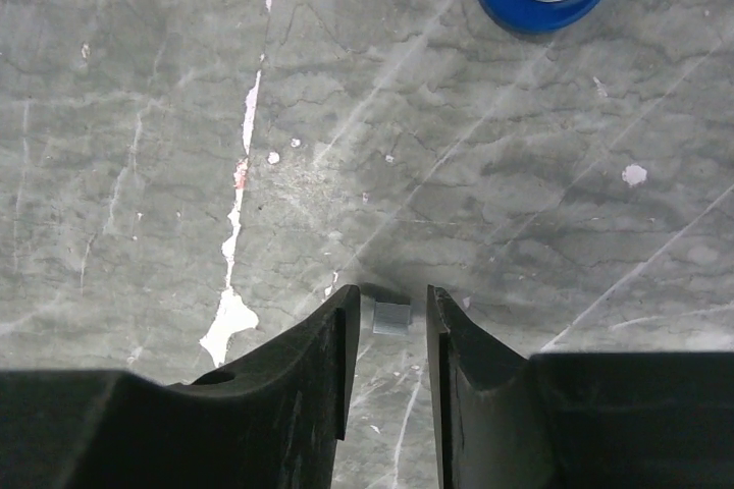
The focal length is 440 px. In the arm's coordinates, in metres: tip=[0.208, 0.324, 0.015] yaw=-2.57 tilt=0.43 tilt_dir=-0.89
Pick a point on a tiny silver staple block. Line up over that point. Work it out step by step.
Tiny silver staple block: at (390, 317)
Where the gripper would land: (394, 285)
Gap right in the image ≈ 0.000 m
Gap up in the image ≈ -0.012 m
Image right, in the arm's axes = (cos(yaw), sin(yaw)) = (cos(-2.57), sin(-2.57)) = (-0.841, -0.541)
Image up, in the arm's axes = (-sin(yaw), cos(yaw)) = (0.541, -0.841)
Move = gap right * image right + gap up * image up = 0.000 * (-0.841, -0.541) + (-0.012) * (0.541, -0.841) = (-0.006, 0.010) m
Goal = tip + move = (0.208, 0.324) + (-0.006, 0.010) = (0.202, 0.334) m
Distance to move = sqrt((-0.006)^2 + 0.010^2) = 0.012 m
Lined up to begin with (within 0.02 m)? 0.012 < 0.02, so yes
